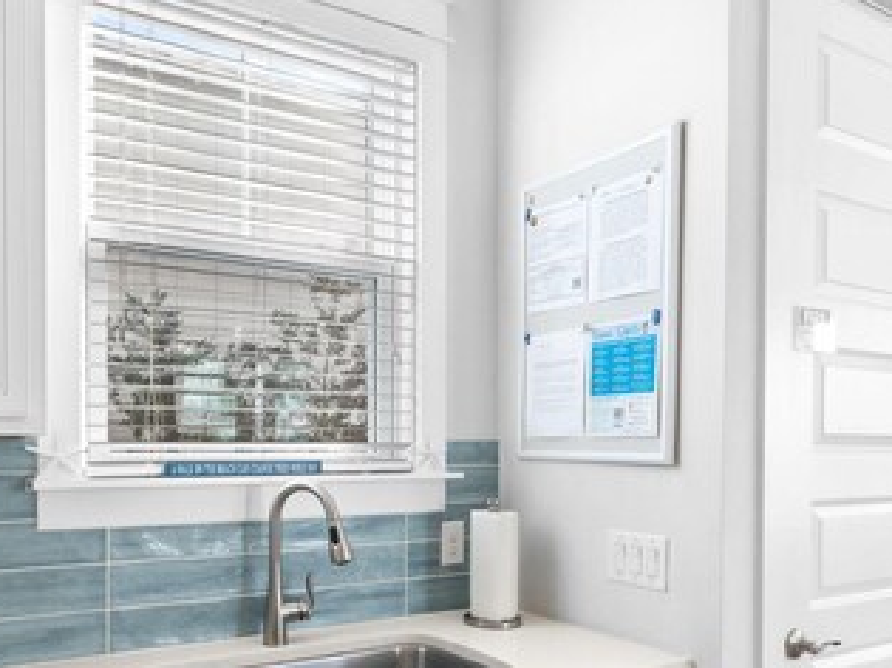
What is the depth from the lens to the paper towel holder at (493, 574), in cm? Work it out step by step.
Opposite edges: (496, 505), (493, 628)
Real size across the view ≈ 30.4 cm
Apparent size = √((496 − 493)² + (628 − 505)²) = 123 px
Focal length ≈ 870 px
Depth = focal length × real size ÷ apparent size = 870 × 30.4 ÷ 123 = 215.0 cm
